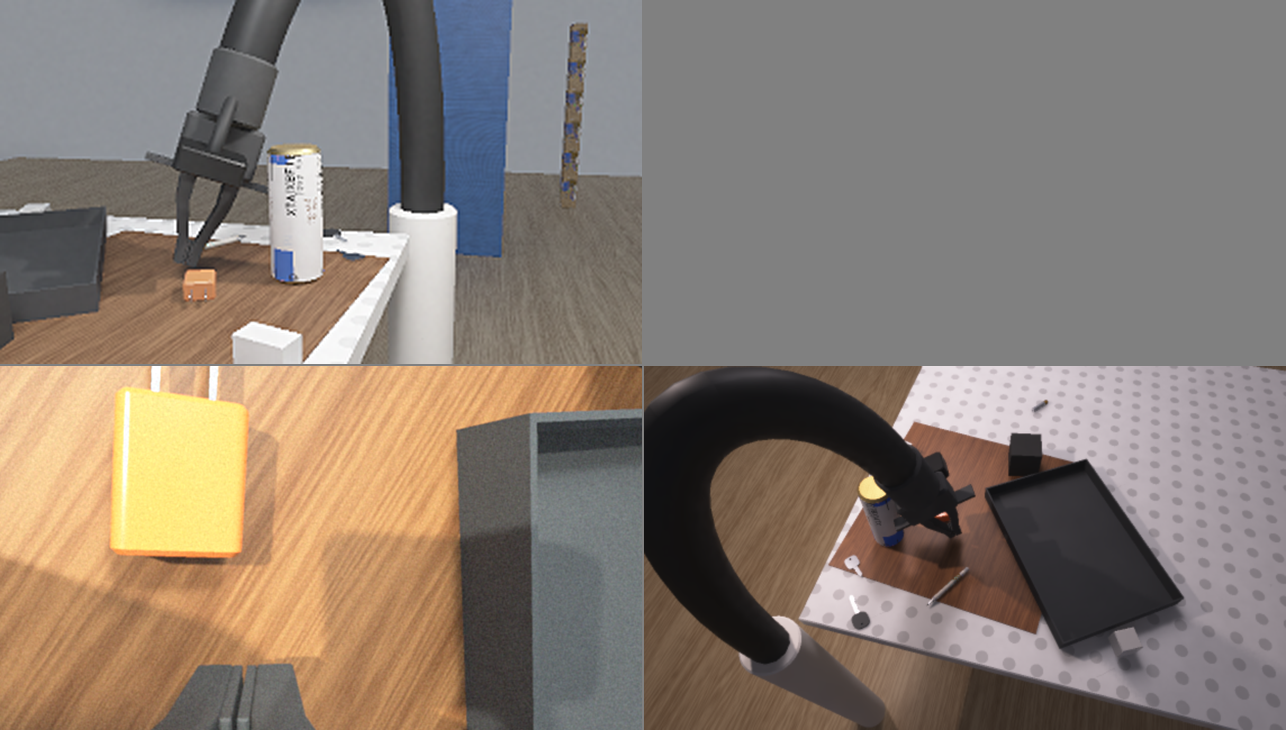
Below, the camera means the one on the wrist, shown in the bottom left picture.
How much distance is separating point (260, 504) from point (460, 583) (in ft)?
0.25

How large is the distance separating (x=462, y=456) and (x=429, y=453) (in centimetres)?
1.2

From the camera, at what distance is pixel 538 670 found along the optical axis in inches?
5.06

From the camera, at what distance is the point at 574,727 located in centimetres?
17.7

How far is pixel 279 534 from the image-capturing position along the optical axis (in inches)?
4.68

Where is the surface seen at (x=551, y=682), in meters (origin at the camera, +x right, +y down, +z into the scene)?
(0.087, 0.051, 0.169)

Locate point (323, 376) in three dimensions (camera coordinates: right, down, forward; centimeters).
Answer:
(0.0, -4.9, 12.0)

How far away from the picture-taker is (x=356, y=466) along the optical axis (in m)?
0.13

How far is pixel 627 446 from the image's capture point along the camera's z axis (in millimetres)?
173

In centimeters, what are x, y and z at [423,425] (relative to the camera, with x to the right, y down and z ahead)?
(3.2, -3.9, 13.6)

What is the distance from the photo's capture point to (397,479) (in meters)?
0.13

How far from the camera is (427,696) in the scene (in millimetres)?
148

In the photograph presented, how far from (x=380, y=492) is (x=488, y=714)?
8.3 centimetres

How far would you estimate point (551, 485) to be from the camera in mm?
158

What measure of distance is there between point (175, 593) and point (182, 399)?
0.162 feet

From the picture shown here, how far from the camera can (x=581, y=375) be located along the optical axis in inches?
6.42
